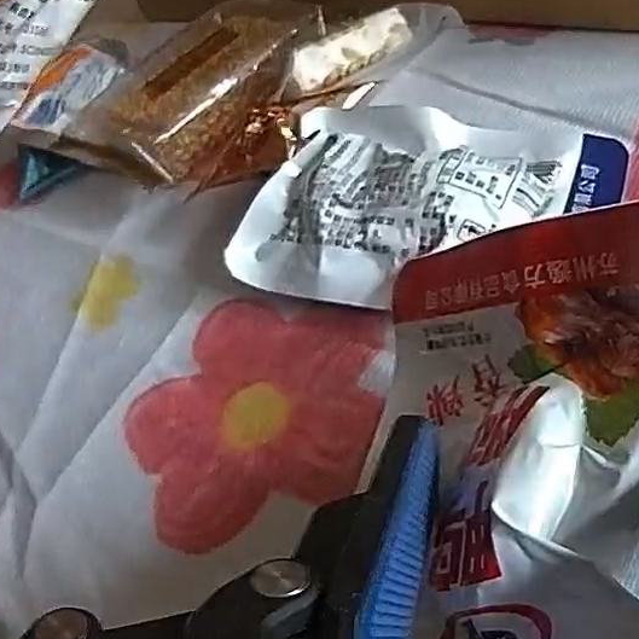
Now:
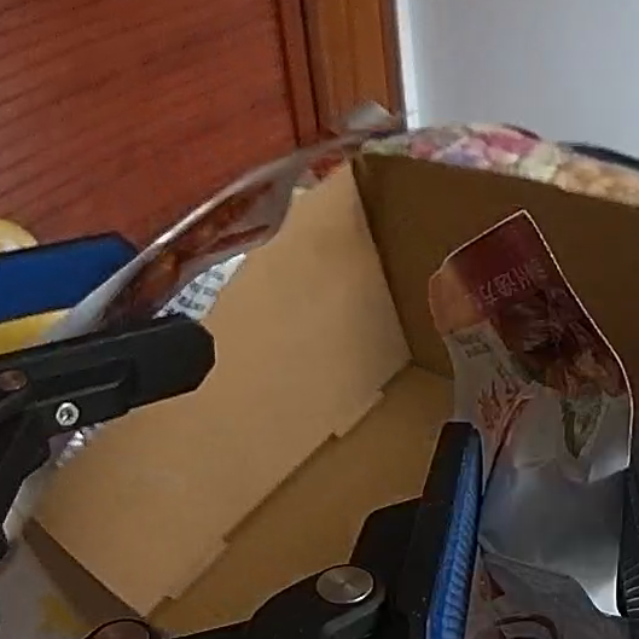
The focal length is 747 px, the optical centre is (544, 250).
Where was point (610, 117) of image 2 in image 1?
out of view
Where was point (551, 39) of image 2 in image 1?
out of view
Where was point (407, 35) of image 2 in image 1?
out of view
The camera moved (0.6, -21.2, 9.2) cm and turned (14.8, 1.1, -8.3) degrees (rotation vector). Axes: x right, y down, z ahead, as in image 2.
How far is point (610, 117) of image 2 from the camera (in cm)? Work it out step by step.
Same point in image 1: out of view, so can't triangulate
Estimated depth ≈ 202.6 cm
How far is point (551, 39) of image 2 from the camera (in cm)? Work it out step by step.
Same point in image 1: out of view, so can't triangulate
Estimated depth ≈ 199.0 cm
